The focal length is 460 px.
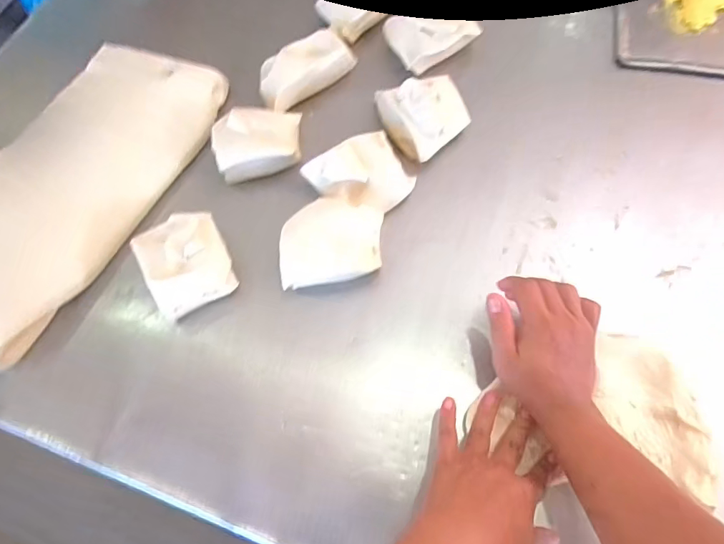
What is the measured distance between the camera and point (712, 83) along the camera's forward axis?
0.624 m

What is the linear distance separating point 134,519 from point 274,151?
3.818ft

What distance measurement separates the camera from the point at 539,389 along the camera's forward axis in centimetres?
40.0

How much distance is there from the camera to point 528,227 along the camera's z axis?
540 mm

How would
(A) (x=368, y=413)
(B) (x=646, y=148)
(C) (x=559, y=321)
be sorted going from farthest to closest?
(B) (x=646, y=148)
(A) (x=368, y=413)
(C) (x=559, y=321)

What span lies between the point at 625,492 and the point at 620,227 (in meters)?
0.316

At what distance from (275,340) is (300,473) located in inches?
5.32

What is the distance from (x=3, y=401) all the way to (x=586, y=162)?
71.2 cm

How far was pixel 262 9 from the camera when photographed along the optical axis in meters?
0.889

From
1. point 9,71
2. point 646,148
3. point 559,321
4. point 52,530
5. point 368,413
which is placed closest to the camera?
point 559,321

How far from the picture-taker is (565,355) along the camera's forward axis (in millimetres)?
404

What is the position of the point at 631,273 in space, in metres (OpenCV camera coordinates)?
(0.298, 0.002, 0.513)

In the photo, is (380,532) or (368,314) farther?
(368,314)

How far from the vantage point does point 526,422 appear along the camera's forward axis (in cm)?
43.6

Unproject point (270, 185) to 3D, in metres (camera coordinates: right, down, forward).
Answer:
(-0.125, -0.117, 0.631)

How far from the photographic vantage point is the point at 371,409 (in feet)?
1.511

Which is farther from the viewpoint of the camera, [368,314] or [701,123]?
[701,123]

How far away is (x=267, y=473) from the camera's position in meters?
0.445

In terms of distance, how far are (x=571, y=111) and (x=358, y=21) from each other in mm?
327

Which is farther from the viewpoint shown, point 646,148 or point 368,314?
point 646,148

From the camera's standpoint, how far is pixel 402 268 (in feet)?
1.712

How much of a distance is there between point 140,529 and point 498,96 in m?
1.356

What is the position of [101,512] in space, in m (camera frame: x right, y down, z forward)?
(-0.666, 0.615, 1.190)
